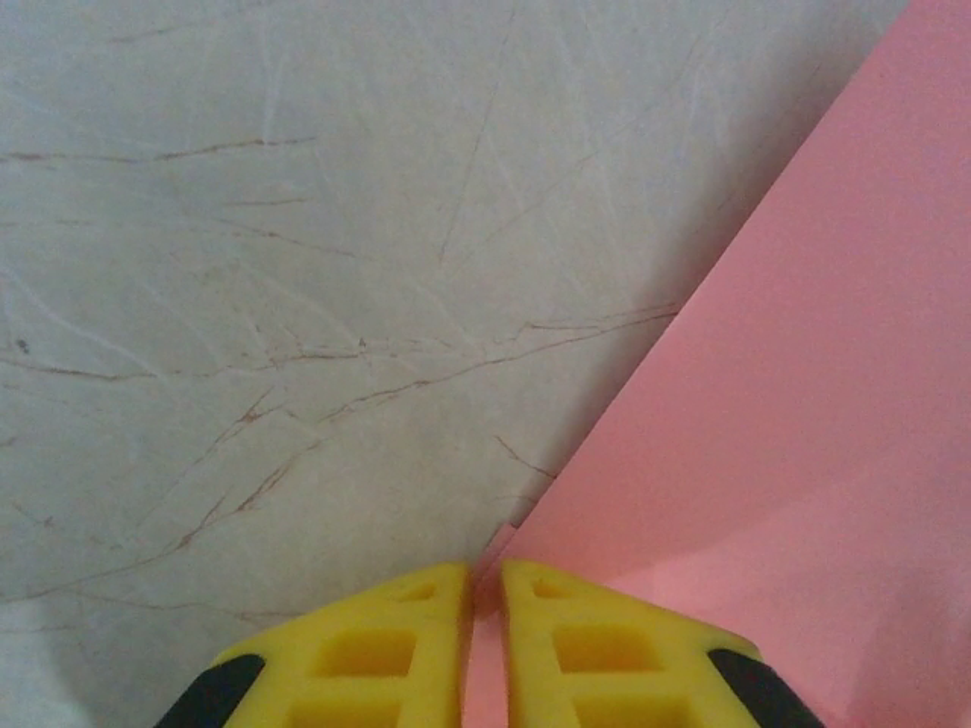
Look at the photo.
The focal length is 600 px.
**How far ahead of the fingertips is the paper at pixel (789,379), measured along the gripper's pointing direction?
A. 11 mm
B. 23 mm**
B

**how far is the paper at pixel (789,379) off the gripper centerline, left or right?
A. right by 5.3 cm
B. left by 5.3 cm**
A

